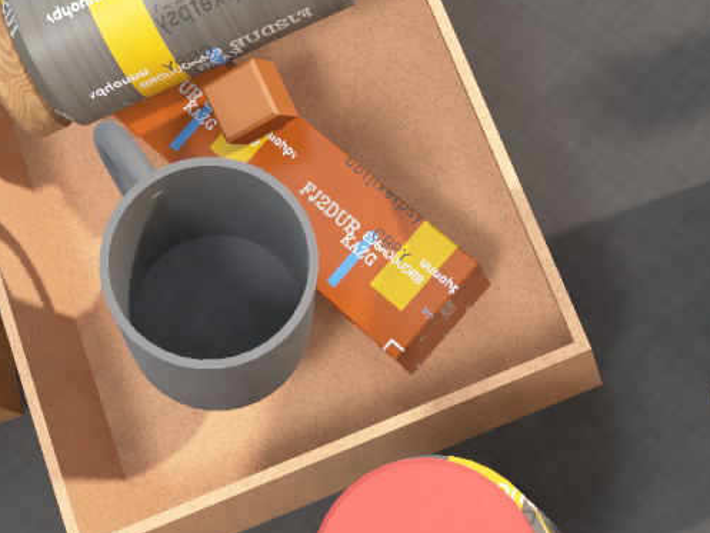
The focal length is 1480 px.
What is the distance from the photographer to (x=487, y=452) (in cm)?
58.7

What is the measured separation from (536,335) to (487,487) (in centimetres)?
16.3

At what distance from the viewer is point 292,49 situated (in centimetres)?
64.4

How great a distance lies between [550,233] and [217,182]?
0.16 metres

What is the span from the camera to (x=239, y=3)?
0.55 m

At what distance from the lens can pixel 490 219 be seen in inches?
23.87

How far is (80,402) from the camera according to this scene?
1.958ft

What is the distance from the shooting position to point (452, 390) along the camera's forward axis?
0.59m

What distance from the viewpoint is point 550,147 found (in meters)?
0.61

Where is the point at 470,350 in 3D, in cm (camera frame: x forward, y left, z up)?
(59.5, -4.7, -3.4)

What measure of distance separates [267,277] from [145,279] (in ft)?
0.15

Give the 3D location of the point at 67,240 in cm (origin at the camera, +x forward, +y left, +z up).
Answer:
(64.4, 12.5, 1.1)

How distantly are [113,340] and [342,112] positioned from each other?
138 mm

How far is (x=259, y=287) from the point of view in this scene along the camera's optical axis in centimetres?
56.8
